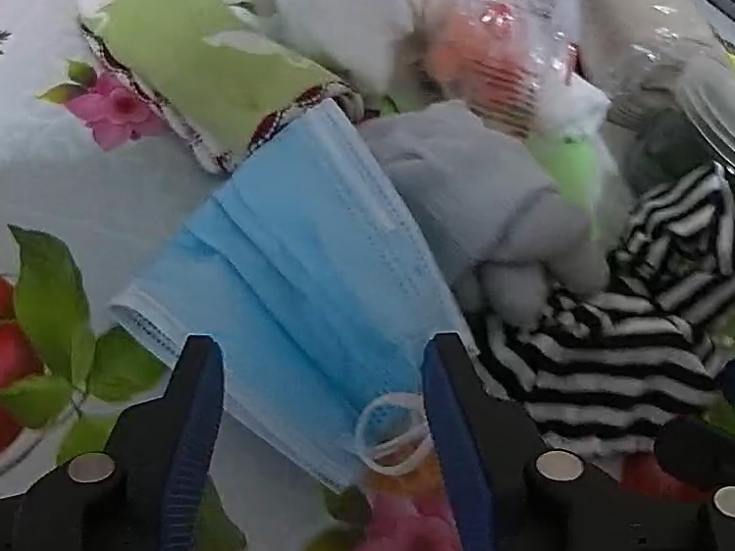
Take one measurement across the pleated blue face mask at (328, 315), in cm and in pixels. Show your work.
Real size ≈ 6.2 cm
Endpoints: (232, 413), (416, 226)
Size in the image = sqrt((416 - 232)^2 + (413 - 226)^2) = 262 px
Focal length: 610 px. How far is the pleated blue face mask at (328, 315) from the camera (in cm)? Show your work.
Distance from the camera = focal length * real size / size in the image = 610 * 6.2 / 262 = 14.4 cm
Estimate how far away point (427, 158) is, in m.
0.167
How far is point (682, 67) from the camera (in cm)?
24.4
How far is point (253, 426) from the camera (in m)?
0.133
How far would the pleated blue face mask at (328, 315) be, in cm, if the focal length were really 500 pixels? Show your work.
Distance from the camera = focal length * real size / size in the image = 500 * 6.2 / 262 = 11.8 cm
